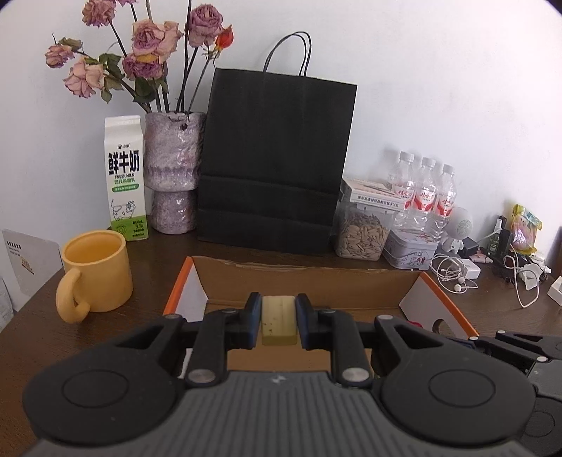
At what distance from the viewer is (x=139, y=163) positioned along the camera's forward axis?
0.406 meters

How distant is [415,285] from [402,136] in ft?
1.156

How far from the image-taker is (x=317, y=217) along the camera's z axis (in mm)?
479

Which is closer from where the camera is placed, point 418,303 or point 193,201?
point 418,303

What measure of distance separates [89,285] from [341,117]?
45.1cm

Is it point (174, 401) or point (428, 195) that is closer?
point (174, 401)

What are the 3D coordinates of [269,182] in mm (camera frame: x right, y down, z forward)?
(-17, -94, 461)

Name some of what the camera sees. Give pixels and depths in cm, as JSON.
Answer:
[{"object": "tin", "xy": [411, 250], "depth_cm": 48.2}, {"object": "yellowish-green block", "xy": [278, 320], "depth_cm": 11.8}, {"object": "milk carton", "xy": [125, 179], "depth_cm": 39.9}, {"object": "open cardboard box", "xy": [302, 278], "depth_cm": 33.0}, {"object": "yellow mug", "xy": [95, 274], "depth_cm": 25.1}, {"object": "black paper bag", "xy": [276, 158], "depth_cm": 44.4}]

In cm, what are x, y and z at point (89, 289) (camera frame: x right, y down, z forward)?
(-23.0, 6.6, 25.2)

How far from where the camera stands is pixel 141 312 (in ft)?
0.970

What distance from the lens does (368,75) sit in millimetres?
466

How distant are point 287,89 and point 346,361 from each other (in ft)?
1.444

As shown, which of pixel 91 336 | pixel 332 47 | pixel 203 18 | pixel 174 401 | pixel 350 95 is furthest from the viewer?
pixel 332 47

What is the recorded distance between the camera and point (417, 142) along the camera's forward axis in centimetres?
52.4

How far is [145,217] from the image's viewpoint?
0.451 metres

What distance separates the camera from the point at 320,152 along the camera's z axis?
1.420ft

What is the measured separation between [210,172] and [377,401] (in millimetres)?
456

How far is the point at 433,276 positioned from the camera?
0.483 meters
